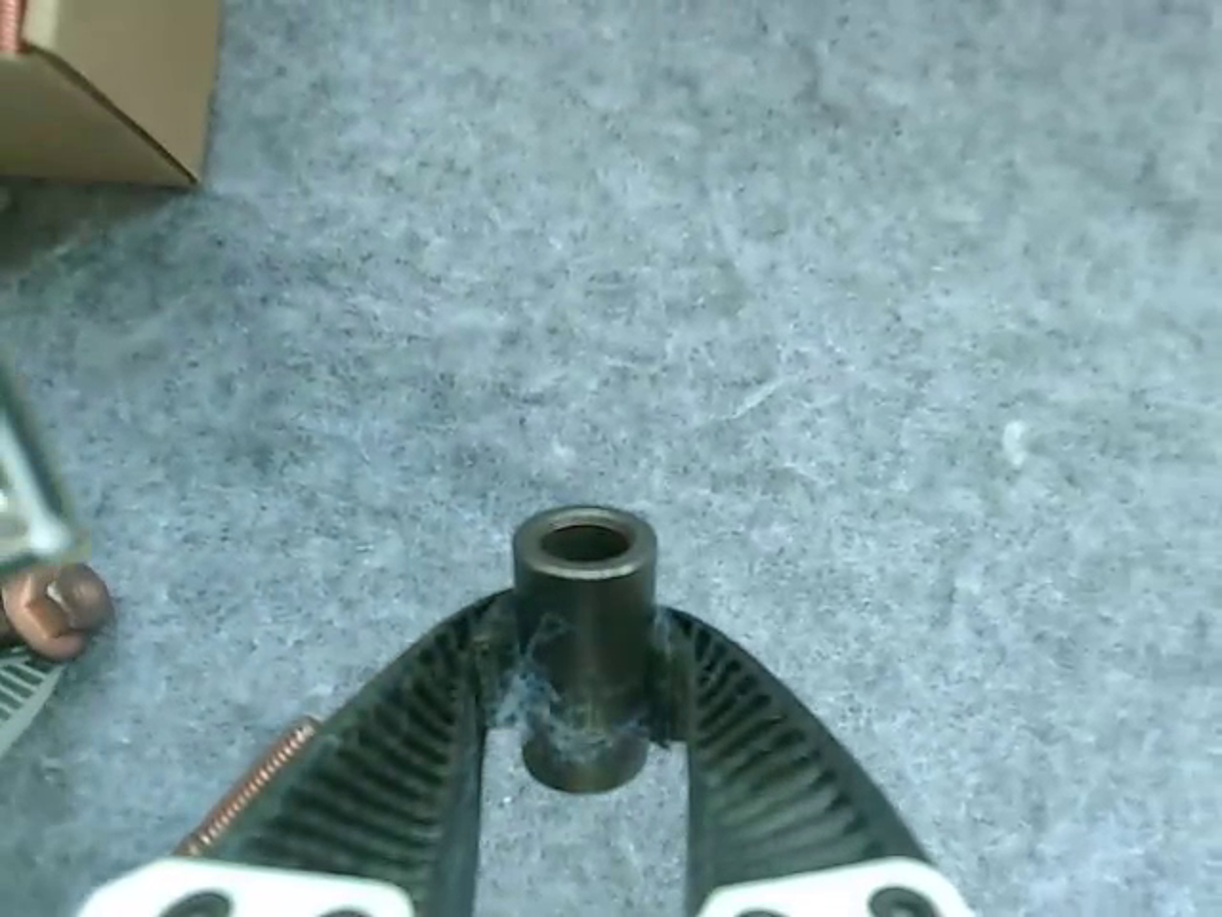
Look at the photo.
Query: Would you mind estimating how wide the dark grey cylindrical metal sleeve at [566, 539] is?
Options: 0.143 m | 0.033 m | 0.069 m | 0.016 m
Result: 0.016 m
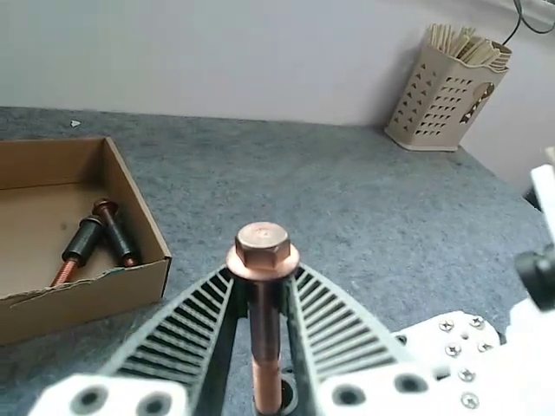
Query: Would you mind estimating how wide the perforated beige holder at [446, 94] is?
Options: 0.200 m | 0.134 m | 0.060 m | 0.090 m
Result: 0.134 m
